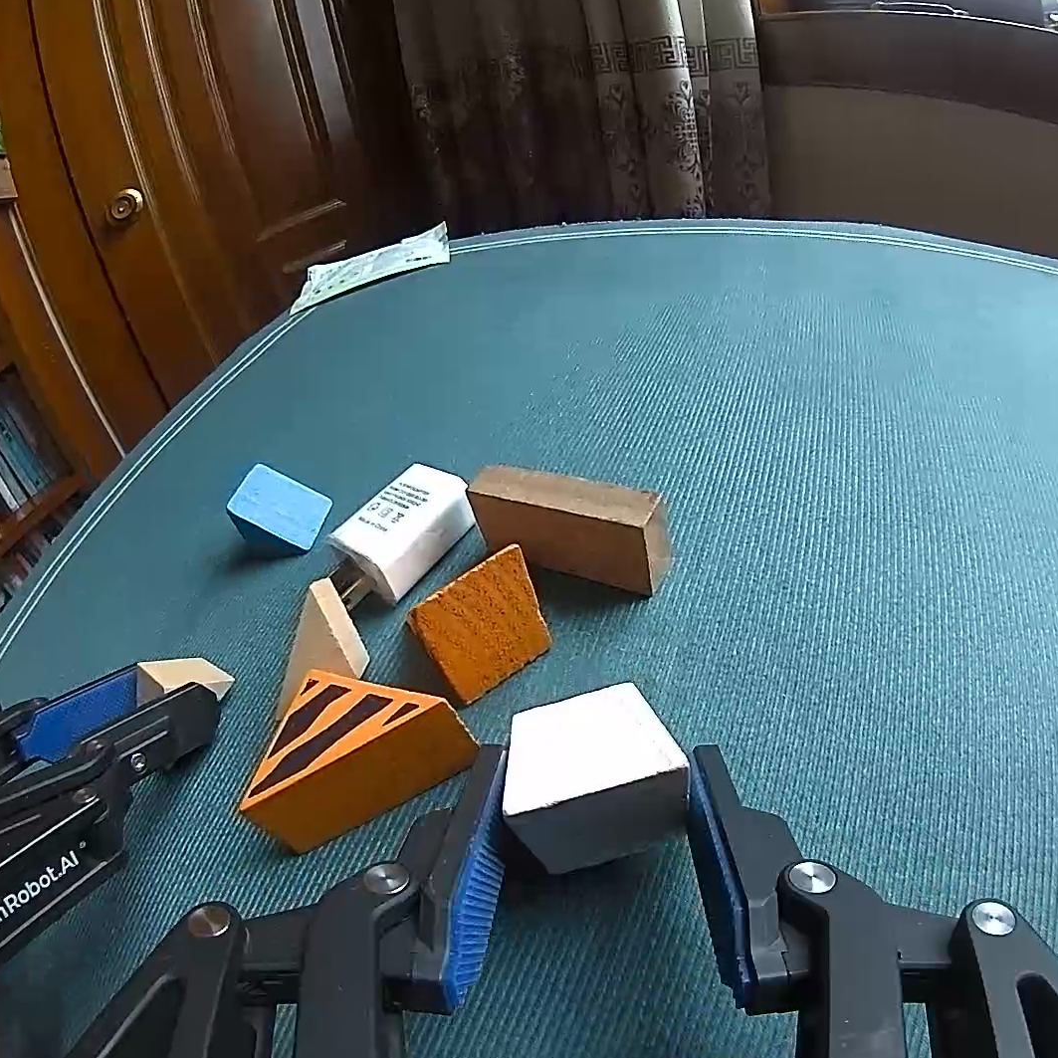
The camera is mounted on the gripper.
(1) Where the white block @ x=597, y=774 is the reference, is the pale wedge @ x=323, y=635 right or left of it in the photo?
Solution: left
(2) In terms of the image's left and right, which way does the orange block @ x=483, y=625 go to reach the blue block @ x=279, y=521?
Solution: left
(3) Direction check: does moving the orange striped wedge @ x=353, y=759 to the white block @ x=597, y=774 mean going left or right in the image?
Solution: right
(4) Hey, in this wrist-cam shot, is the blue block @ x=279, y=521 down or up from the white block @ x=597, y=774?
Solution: up
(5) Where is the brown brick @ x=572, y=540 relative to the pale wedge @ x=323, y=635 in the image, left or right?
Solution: right
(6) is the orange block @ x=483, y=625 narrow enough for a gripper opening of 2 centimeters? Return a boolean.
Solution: false
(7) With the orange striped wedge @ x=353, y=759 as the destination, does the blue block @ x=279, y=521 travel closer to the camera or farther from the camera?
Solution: closer
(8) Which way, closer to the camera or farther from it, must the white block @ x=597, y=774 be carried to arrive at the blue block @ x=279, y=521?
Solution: farther
